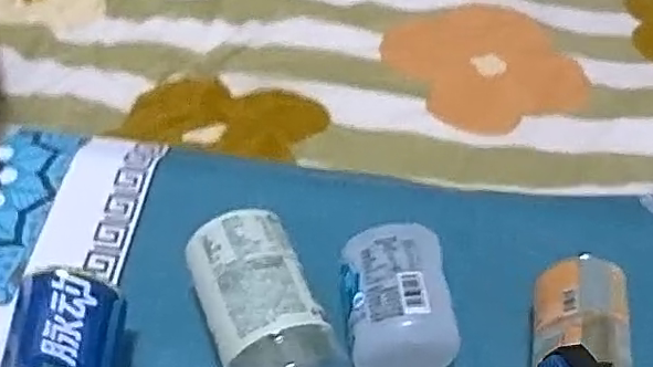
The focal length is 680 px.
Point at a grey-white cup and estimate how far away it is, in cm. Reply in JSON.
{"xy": [398, 306], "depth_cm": 34.3}
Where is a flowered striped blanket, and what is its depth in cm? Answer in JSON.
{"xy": [254, 17], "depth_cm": 95.3}
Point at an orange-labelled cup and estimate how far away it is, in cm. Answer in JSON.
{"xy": [582, 310], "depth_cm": 34.0}
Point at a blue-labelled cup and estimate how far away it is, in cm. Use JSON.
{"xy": [63, 365], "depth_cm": 31.5}
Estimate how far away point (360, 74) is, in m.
0.87
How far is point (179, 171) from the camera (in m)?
0.49
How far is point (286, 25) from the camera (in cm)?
93.8
